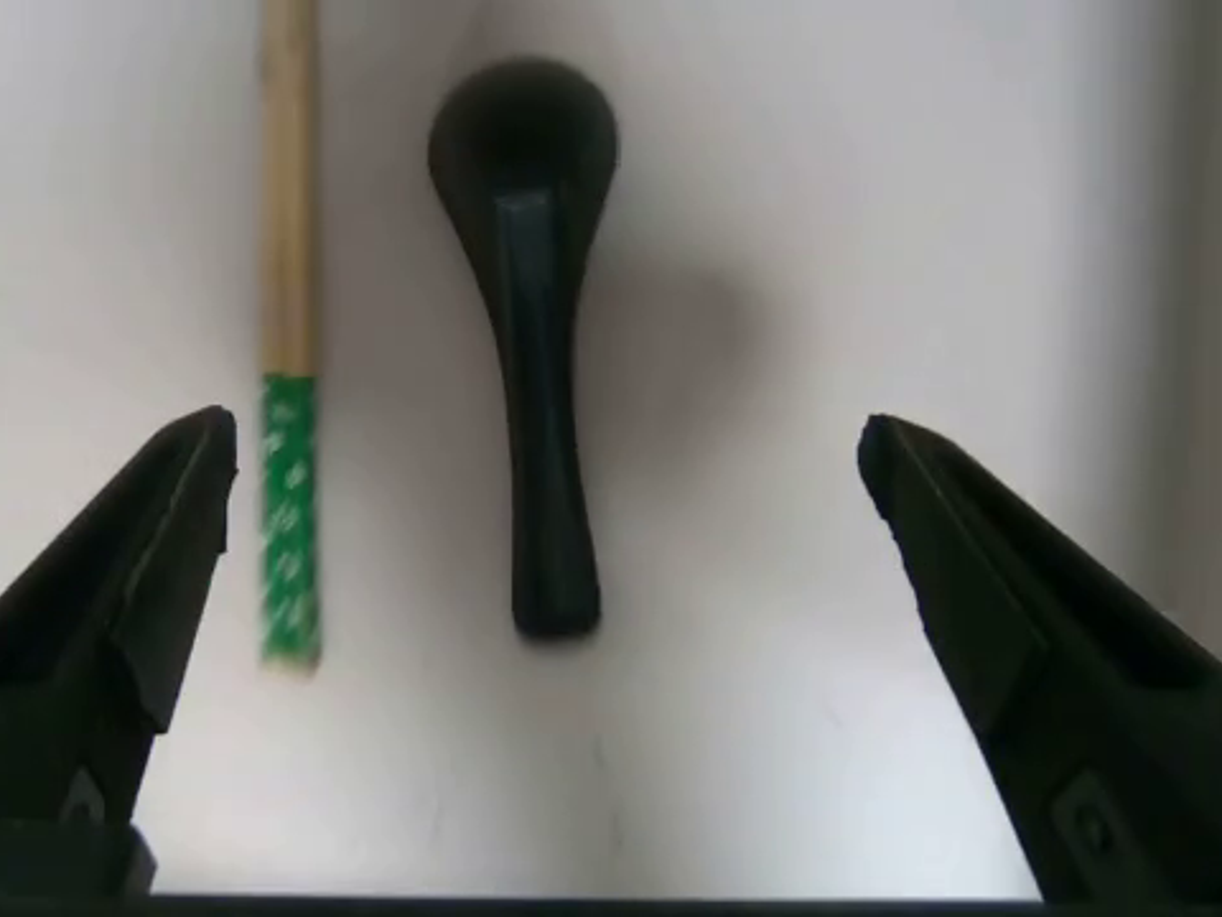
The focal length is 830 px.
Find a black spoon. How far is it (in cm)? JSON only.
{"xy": [538, 304], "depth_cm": 19.3}
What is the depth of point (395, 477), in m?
0.21
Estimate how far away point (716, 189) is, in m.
0.21
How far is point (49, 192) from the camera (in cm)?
21.9
